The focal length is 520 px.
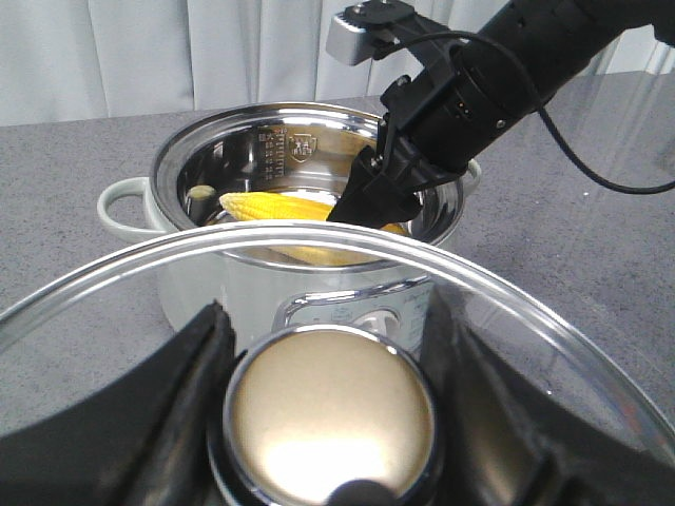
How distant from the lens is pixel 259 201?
1.413 feet

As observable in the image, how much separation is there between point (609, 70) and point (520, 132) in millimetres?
417

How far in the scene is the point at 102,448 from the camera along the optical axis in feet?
0.22

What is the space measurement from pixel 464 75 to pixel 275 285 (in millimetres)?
157

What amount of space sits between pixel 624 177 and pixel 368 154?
53.8 cm

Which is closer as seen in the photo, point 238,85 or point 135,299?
point 135,299

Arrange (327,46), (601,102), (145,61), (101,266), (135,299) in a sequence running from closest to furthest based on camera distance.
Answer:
(101,266)
(327,46)
(135,299)
(145,61)
(601,102)

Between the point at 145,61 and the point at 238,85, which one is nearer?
the point at 145,61

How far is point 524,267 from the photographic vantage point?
54.0 cm

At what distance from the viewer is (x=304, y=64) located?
2.589ft

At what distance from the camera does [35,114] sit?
670mm

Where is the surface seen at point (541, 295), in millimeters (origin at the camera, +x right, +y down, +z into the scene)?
(199, 65, 509)

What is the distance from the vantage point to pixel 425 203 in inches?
16.37

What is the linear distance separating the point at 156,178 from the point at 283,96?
0.47m

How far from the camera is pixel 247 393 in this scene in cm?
9.3

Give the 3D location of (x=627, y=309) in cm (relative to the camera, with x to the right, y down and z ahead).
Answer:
(27.9, 7.7, 50.4)

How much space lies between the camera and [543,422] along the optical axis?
0.07 metres

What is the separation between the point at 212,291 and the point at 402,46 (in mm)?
188

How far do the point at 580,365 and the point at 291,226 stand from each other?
10.5cm

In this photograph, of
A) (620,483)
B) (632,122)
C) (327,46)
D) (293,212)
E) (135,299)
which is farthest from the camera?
(632,122)

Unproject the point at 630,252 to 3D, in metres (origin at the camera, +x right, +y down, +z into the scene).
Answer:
(0.325, 0.025, 0.580)

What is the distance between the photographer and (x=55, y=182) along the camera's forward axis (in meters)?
0.58

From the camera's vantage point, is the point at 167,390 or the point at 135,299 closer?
the point at 167,390
